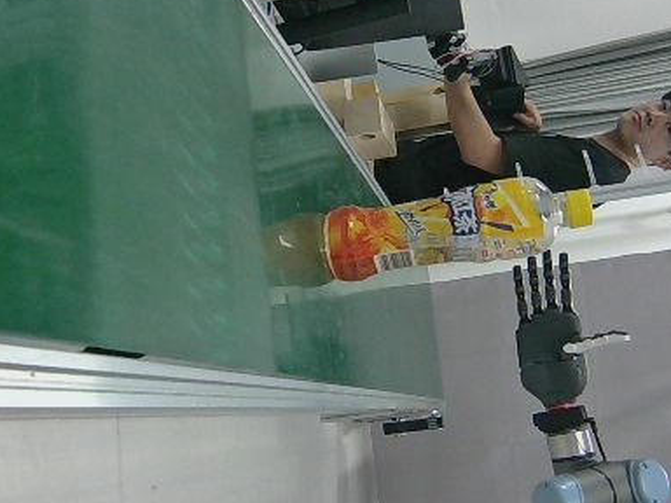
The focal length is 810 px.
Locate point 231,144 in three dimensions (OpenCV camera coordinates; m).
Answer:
(-0.059, -0.061, 0.455)

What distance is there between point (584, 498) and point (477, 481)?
0.524 m

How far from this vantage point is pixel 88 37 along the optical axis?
0.976 ft

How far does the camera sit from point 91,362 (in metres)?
0.273

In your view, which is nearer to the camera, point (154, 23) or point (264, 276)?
point (154, 23)

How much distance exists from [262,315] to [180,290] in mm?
124

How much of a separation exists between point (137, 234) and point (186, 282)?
0.049 metres

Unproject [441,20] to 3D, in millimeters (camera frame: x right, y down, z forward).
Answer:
(189, -414, 1437)

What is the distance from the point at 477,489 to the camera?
171.3 centimetres

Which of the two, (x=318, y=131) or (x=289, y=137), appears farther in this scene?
(x=318, y=131)

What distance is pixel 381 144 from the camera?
2.123 m

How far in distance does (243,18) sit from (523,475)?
1403 millimetres

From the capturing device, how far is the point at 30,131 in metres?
0.249

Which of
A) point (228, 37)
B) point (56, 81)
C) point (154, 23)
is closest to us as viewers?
point (56, 81)

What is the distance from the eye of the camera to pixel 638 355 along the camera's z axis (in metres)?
1.684

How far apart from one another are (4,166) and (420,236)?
50.1 cm

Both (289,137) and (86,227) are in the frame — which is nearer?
(86,227)

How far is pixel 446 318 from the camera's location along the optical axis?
1795 mm

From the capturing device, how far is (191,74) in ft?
1.327

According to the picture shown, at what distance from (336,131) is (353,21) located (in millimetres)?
567

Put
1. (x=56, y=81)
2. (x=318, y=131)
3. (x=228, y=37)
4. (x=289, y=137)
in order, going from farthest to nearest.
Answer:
1. (x=318, y=131)
2. (x=289, y=137)
3. (x=228, y=37)
4. (x=56, y=81)

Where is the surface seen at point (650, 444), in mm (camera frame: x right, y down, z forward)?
(630, 386, 1652)

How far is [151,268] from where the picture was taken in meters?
0.326
